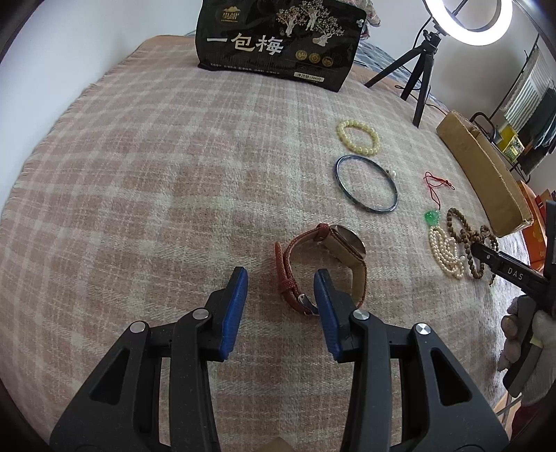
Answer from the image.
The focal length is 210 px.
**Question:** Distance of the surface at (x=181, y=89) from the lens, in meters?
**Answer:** 0.215 m

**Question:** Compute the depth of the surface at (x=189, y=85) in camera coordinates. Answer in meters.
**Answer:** 0.221 m

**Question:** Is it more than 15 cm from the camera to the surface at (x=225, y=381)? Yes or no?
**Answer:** no

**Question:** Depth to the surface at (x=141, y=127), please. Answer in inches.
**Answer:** 6.7 in

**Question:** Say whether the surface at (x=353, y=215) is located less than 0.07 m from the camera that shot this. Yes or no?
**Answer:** no

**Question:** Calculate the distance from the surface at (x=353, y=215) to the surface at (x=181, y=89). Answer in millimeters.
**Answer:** 249 mm

